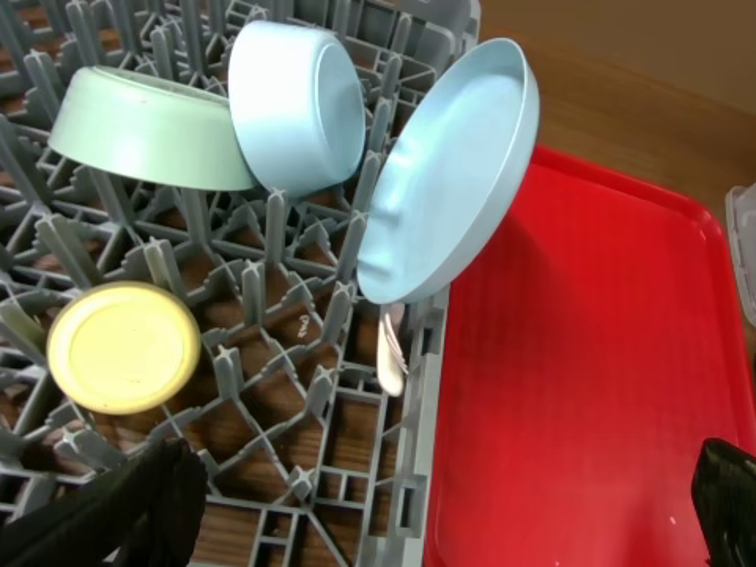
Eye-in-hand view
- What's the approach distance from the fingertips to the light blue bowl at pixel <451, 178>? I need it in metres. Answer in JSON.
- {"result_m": 0.286}
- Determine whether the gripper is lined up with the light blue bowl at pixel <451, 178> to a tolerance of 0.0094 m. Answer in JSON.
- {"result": false}
